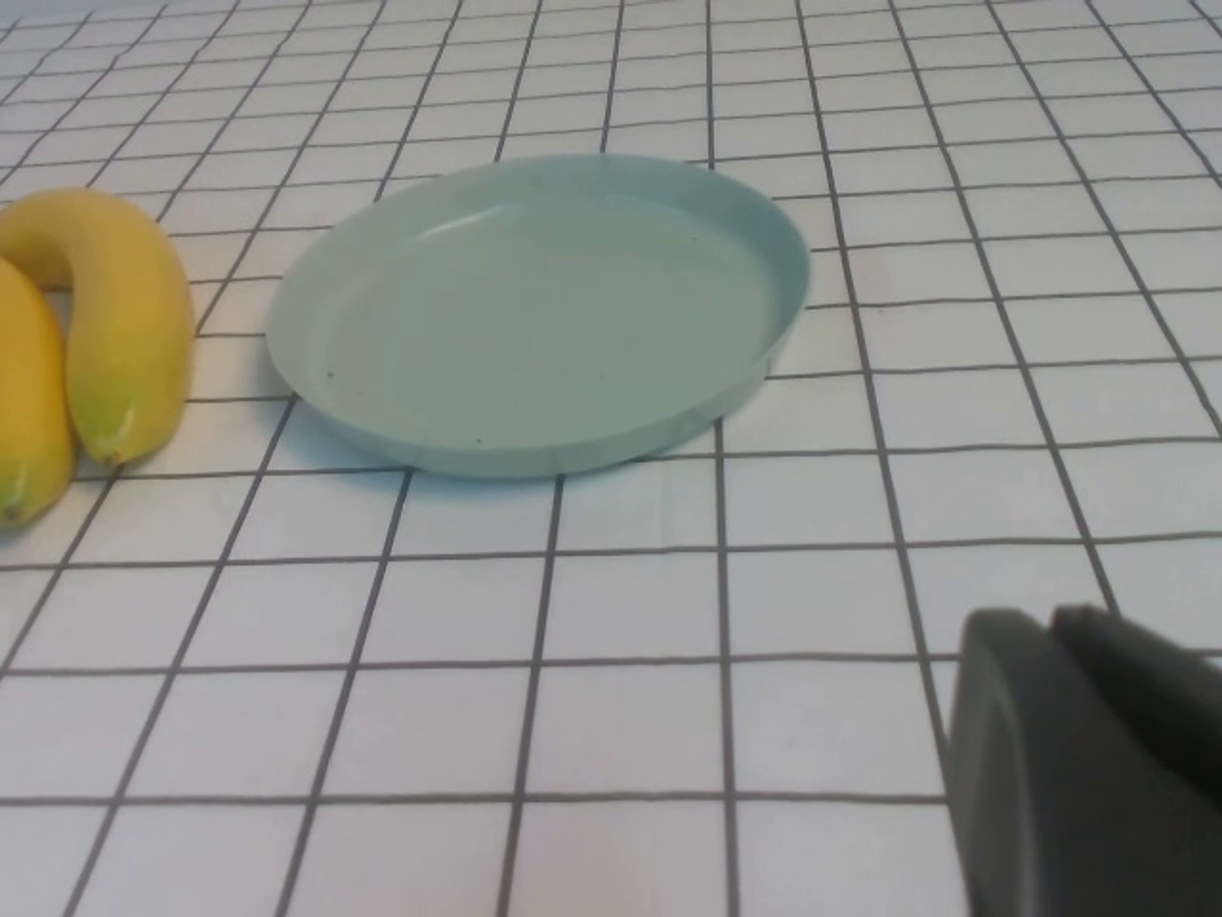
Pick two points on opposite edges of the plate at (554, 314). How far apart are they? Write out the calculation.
True span ≈ 18.4 cm
Edge pixels: (268, 344), (803, 290)
Span in the image = sqrt((803 - 268)^2 + (344 - 290)^2) = 538 px
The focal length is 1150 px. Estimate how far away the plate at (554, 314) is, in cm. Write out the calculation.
Depth = focal length * true span / span in the image = 1150 * 18.4 / 538 = 39.3 cm
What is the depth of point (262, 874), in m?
0.260
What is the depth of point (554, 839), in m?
0.260
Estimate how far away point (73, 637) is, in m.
0.321
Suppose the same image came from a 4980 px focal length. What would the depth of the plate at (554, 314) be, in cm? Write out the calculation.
Depth = focal length * true span / span in the image = 4980 * 18.4 / 538 = 170.3 cm
